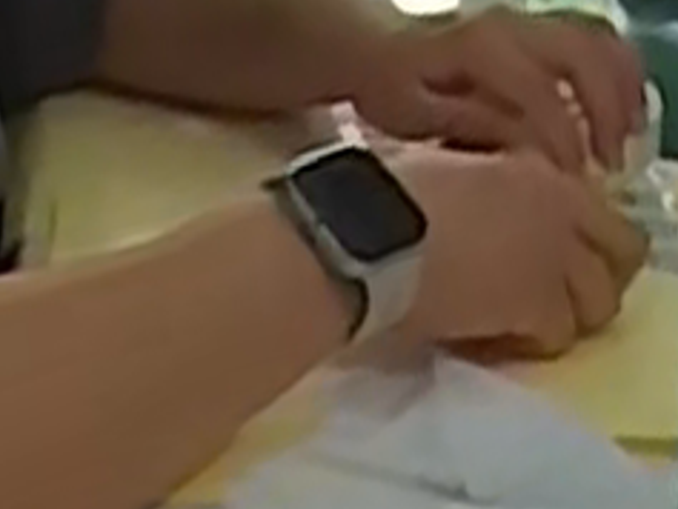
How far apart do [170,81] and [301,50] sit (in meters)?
0.086

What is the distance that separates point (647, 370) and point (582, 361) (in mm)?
32

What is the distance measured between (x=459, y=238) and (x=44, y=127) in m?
0.334

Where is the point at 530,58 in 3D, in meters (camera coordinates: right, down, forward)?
(0.079, -0.081, 0.895)

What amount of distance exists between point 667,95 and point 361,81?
42.4 centimetres

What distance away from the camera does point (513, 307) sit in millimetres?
763

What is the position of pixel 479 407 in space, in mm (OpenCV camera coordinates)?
(49, 54, 765)

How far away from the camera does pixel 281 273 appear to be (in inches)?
28.22

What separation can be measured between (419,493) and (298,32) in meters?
0.355

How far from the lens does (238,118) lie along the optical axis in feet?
3.461

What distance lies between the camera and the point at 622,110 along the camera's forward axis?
895 mm

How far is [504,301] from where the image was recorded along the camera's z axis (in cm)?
75.9

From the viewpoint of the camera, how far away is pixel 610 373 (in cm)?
80.3

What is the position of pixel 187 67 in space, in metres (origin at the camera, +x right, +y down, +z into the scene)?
(-0.077, -0.096, 1.096)

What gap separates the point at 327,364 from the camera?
2.468 feet

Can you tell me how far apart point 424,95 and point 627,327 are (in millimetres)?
156

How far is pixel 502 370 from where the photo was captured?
2.566ft

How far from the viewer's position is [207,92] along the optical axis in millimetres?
1121
